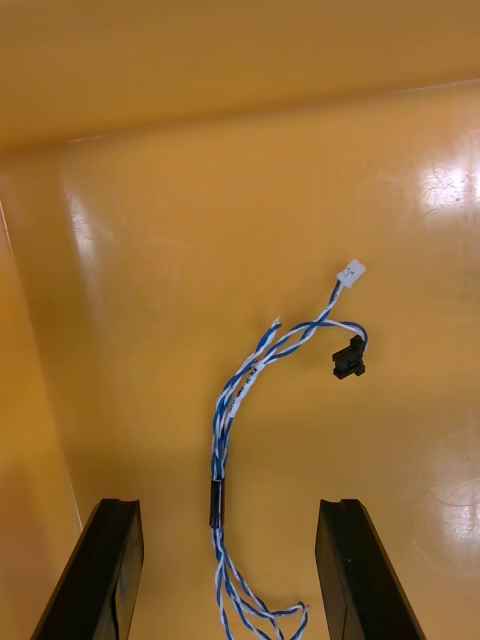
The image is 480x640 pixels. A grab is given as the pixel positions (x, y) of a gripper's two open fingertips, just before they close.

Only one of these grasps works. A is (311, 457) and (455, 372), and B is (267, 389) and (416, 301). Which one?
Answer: B

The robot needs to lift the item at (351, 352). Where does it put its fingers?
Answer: [[295, 352], [389, 345]]

